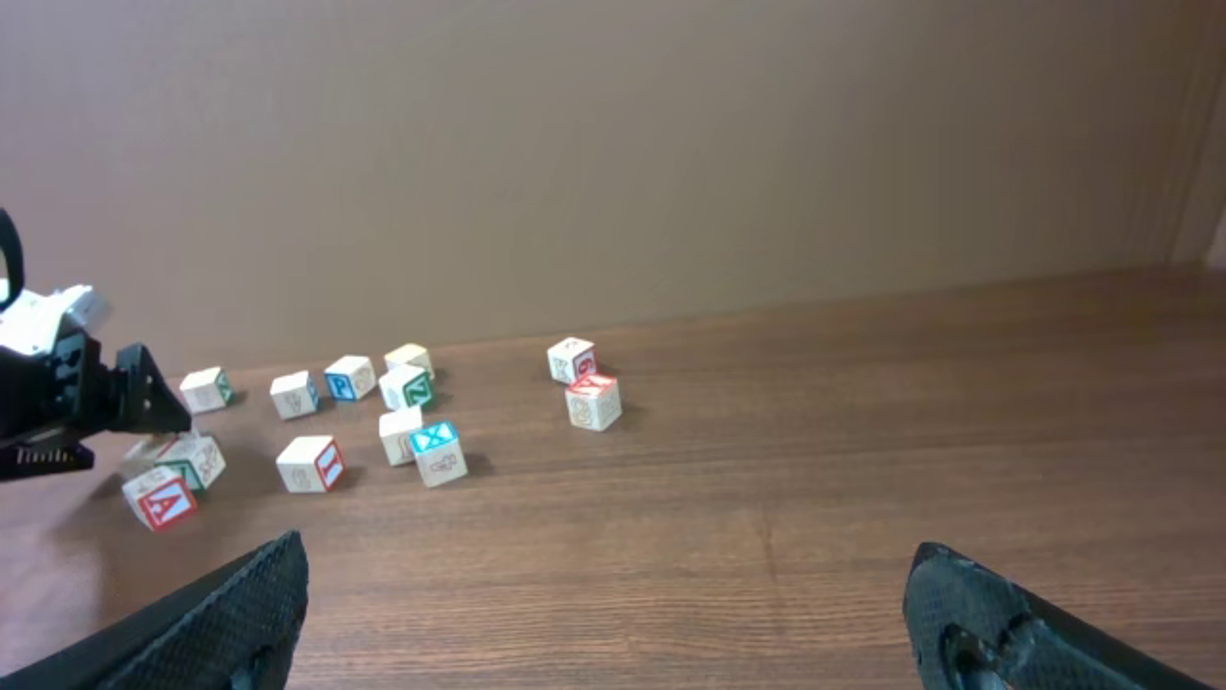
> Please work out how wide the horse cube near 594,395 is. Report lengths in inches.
1.6
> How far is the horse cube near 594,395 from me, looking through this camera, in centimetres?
45.8
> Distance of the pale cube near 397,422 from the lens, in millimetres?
461
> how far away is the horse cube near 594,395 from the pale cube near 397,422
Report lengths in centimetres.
14.8
